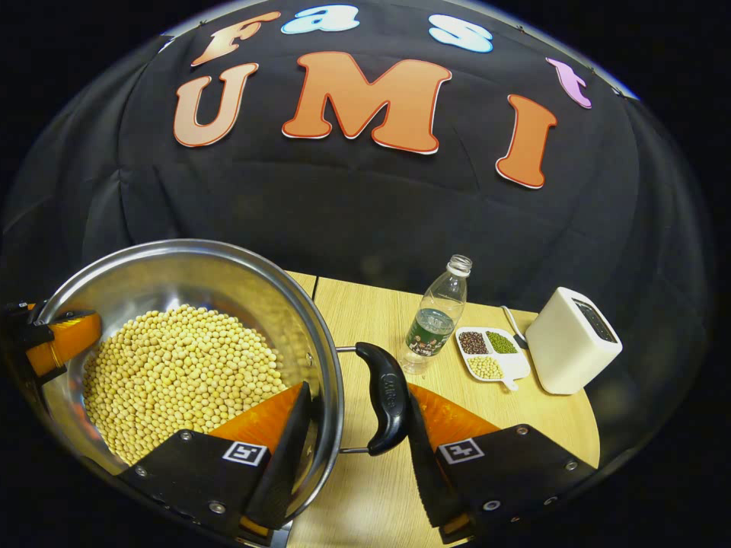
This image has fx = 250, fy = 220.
Of the two, the surface at (289, 361) and the surface at (439, 131), the one nearest the camera is the surface at (289, 361).
From the lens, the surface at (382, 362) is about 13.7 cm away.
By my estimate, the surface at (327, 339) is 14.0 cm from the camera.
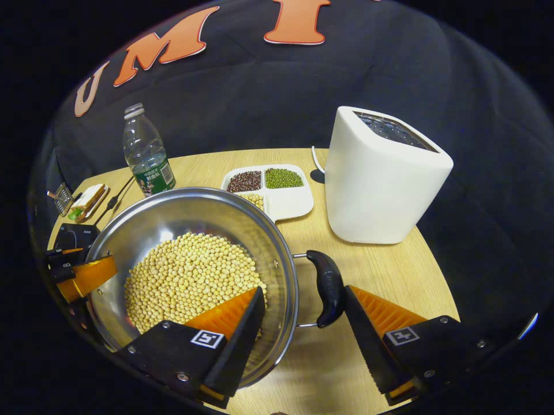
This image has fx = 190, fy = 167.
Of the two, the surface at (158, 304) and the surface at (225, 129), the one nearest the camera is the surface at (158, 304).
From the lens, the surface at (205, 275) is about 19.3 cm away.
By my estimate, the surface at (366, 108) is 43.8 cm from the camera.
